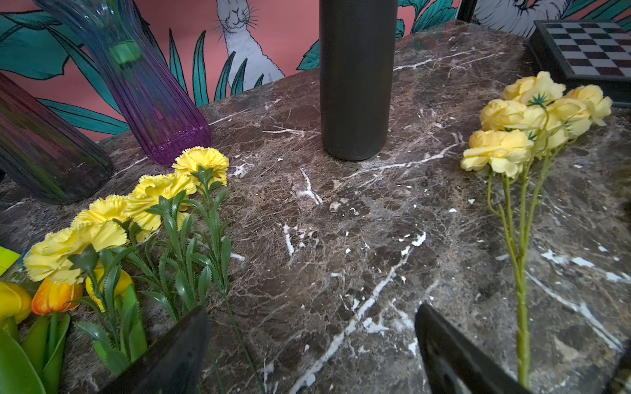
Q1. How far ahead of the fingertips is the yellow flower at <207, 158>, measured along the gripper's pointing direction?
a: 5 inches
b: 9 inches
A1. b

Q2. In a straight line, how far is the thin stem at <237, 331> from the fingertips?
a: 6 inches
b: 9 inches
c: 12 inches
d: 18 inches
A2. a

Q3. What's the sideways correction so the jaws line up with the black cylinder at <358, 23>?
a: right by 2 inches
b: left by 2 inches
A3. a

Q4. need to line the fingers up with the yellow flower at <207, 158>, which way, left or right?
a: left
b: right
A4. a

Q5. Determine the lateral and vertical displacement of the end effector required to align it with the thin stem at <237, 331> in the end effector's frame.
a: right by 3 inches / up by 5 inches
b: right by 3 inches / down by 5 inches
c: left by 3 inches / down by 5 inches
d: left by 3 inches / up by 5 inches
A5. c

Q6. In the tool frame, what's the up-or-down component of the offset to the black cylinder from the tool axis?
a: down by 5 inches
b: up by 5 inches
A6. b

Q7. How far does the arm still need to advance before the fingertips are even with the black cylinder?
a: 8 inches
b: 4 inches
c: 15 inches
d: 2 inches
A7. a

